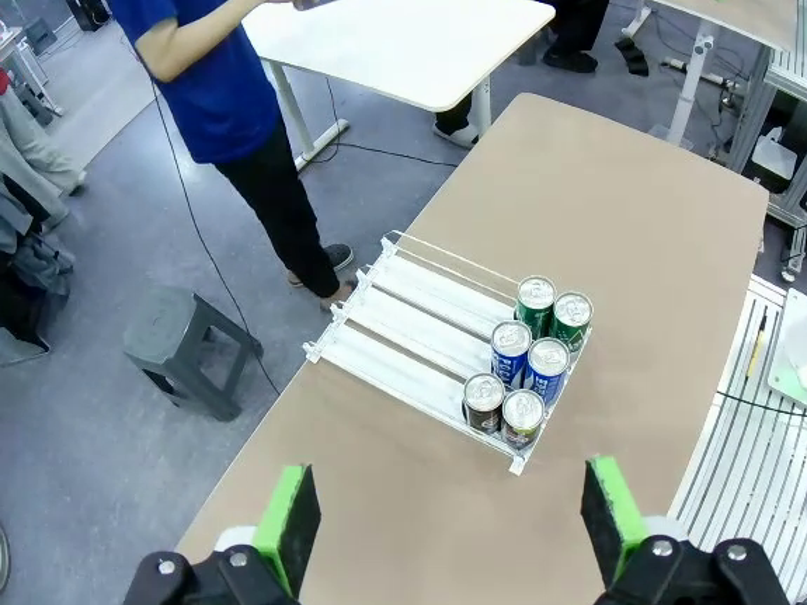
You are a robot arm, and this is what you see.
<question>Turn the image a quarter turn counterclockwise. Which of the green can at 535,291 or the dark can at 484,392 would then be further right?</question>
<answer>the dark can</answer>
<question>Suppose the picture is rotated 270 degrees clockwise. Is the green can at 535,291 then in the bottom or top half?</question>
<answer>top</answer>
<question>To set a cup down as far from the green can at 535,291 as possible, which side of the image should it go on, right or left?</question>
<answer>left</answer>
